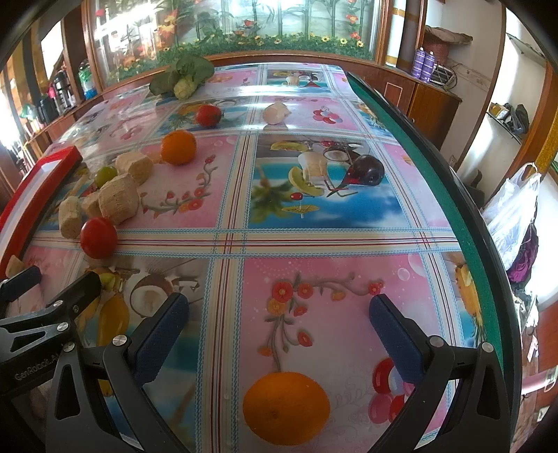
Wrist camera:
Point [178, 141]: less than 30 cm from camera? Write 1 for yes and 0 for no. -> 1
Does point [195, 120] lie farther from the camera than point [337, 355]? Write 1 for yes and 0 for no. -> 1
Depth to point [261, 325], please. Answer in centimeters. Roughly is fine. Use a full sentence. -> In camera coordinates, point [261, 325] has a depth of 10 cm.
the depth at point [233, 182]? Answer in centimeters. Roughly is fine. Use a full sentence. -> The camera sees point [233, 182] at a depth of 17 cm.
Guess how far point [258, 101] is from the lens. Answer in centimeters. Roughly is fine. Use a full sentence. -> The picture puts point [258, 101] at a depth of 28 cm.
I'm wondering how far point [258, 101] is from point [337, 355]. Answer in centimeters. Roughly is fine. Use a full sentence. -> From point [337, 355] to point [258, 101] it is 32 cm.
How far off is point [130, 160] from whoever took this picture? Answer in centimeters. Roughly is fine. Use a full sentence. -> The distance between the lens and point [130, 160] is 15 cm.
